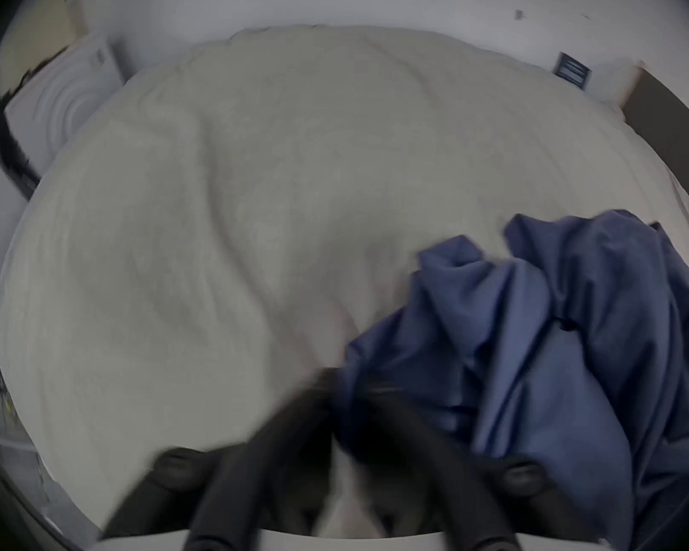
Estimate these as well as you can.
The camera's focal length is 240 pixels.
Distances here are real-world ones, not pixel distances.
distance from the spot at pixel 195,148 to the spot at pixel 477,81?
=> It's about 40.8 cm.
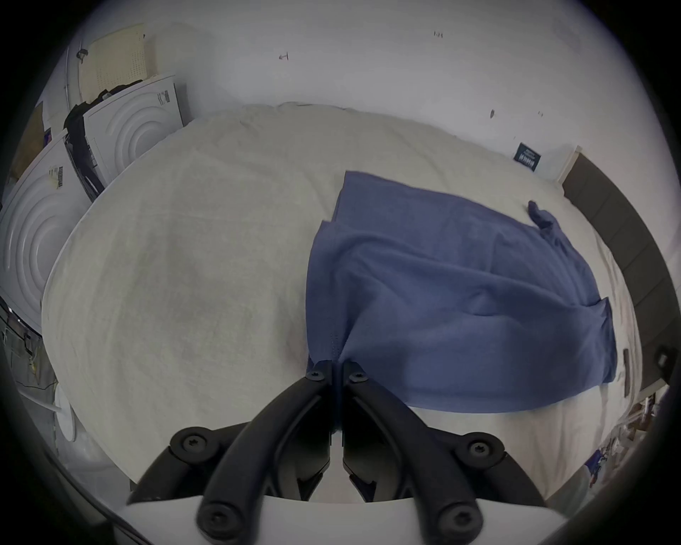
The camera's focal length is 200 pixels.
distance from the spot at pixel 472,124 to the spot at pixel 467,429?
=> It's about 110.1 cm.
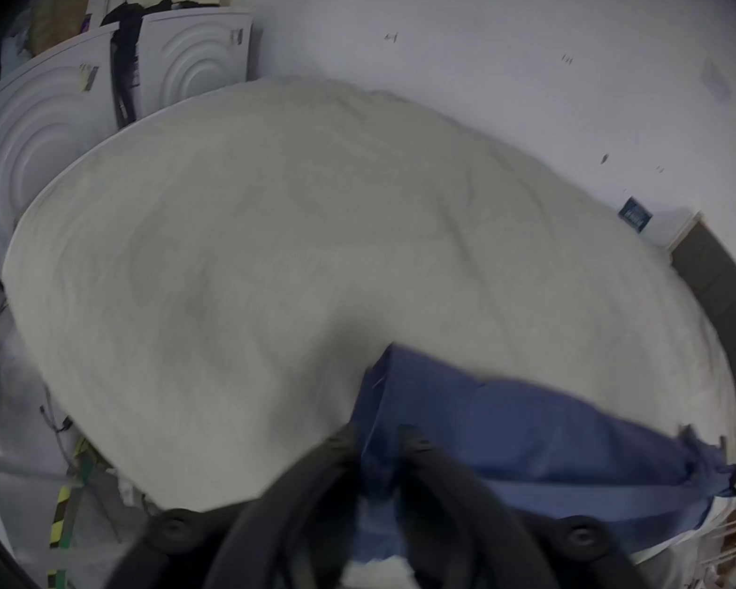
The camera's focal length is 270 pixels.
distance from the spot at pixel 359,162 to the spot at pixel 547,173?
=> It's about 72.9 cm.
